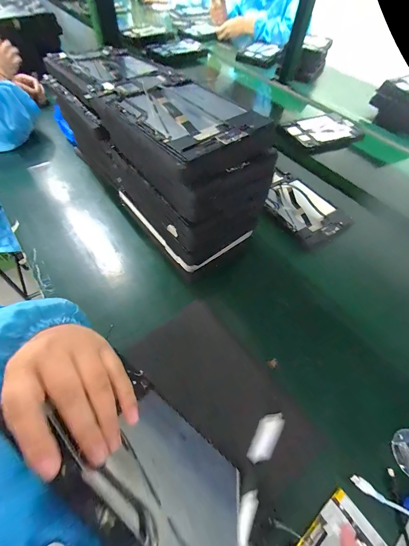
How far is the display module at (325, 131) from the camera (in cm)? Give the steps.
Edges: (277, 128), (363, 135)
Real size ≈ 27.0 cm
Size in the image = √((363 − 277)² + (135 − 128)²) = 86 px
Focal length ≈ 240 px
Depth = focal length × real size / size in the image = 240 × 27.0 / 86 = 75.3 cm
